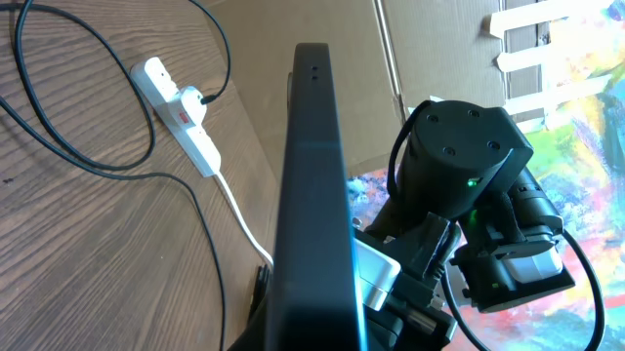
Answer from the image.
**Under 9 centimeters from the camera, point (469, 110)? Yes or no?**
No

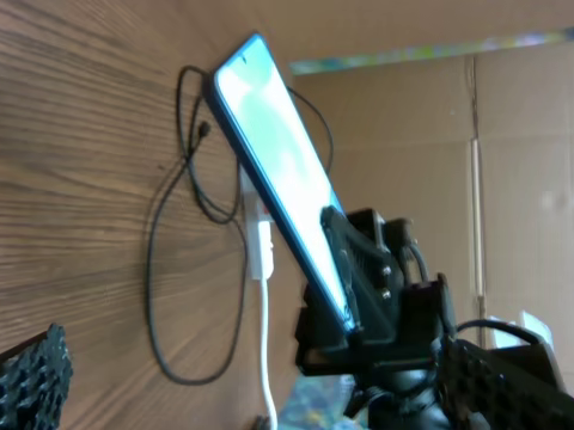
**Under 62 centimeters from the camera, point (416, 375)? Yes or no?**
Yes

